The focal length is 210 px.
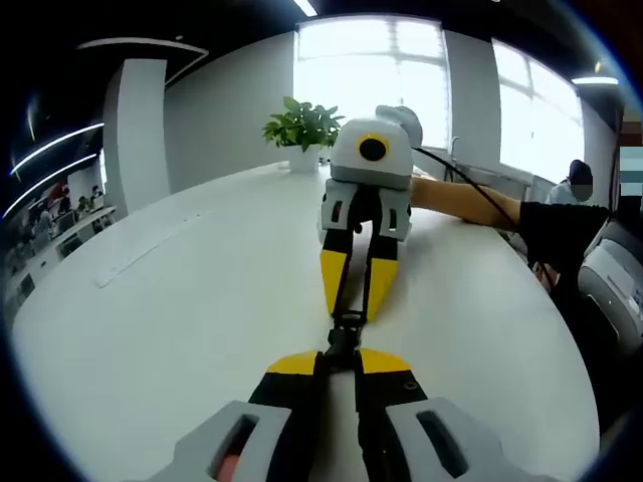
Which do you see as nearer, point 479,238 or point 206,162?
point 479,238

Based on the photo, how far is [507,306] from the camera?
0.142 metres

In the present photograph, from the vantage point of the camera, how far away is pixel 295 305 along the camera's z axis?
0.167 metres

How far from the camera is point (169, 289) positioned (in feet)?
0.583

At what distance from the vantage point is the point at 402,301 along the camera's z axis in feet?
0.536

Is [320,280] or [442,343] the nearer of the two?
[442,343]

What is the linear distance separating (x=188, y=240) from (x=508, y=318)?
16.22 inches

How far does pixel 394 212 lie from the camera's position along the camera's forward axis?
0.597 ft

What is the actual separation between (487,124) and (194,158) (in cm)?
352.9

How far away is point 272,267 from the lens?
0.216 meters

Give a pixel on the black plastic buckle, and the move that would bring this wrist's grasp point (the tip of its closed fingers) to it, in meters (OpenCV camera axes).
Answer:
(347, 329), offset (0.012, -0.002, 0.008)

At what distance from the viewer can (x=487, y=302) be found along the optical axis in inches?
5.93

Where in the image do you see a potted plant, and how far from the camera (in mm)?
(303,129), 764 mm

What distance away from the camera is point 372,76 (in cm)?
165.5

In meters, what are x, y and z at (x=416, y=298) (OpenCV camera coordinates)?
(0.070, 0.037, 0.165)

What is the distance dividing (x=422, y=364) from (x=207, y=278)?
20.9 cm

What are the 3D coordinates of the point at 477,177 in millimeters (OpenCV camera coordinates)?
(1504, -793, 1730)

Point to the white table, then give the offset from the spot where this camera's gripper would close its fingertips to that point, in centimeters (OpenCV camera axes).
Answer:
(171, 311), offset (-14.3, 0.2, 2.5)

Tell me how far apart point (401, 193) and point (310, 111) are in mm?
815
